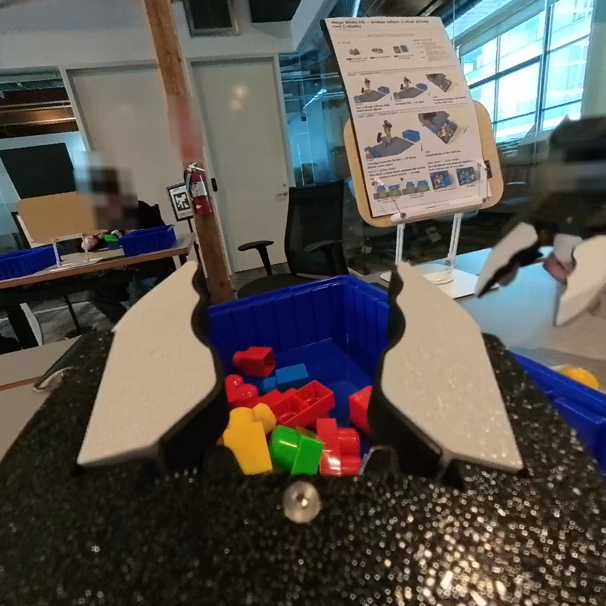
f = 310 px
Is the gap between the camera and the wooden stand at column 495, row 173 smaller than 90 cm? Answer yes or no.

Yes

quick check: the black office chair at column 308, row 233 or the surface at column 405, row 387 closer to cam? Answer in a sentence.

Between the black office chair at column 308, row 233 and the surface at column 405, row 387, the one closer to the camera is the surface at column 405, row 387.

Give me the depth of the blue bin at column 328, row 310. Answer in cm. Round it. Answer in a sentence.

The depth of the blue bin at column 328, row 310 is 52 cm.

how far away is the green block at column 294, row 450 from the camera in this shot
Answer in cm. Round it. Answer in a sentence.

Relative to the camera, the green block at column 294, row 450 sits at a depth of 25 cm.

